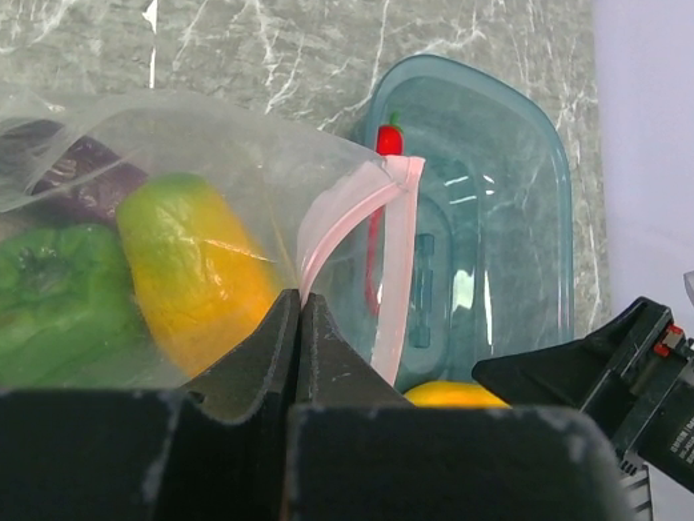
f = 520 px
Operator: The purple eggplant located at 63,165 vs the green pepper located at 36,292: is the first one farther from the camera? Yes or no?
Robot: Yes.
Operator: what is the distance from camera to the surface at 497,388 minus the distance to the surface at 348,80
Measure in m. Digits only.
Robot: -0.105
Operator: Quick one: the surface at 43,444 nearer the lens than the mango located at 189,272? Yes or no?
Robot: Yes.
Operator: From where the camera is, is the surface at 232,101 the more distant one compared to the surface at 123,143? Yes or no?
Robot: Yes.
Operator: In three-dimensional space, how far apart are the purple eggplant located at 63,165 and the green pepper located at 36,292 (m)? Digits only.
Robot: 0.089
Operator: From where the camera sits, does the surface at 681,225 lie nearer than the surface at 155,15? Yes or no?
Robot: No.
